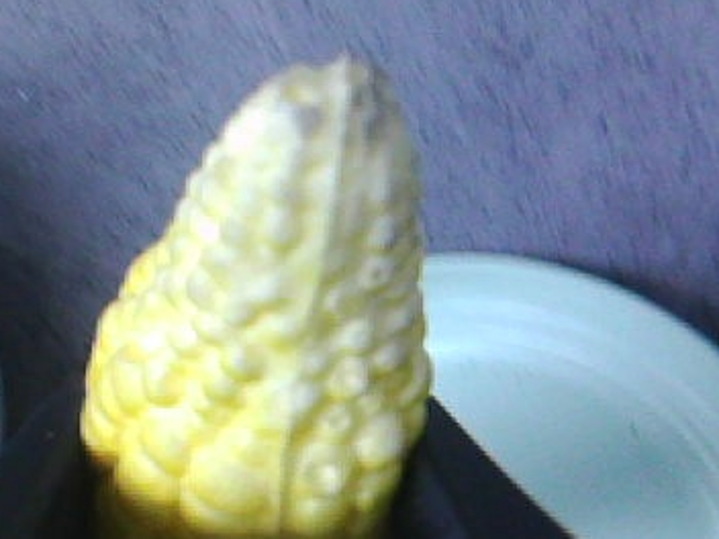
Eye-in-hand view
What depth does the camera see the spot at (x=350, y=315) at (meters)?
0.095 m
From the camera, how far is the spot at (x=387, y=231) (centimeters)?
9.7 cm
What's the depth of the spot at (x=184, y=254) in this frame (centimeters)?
9.8 cm
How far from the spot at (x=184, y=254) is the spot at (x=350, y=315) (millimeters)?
17 mm
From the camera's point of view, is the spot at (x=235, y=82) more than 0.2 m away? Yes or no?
yes
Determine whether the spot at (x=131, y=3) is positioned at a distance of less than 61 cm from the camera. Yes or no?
yes
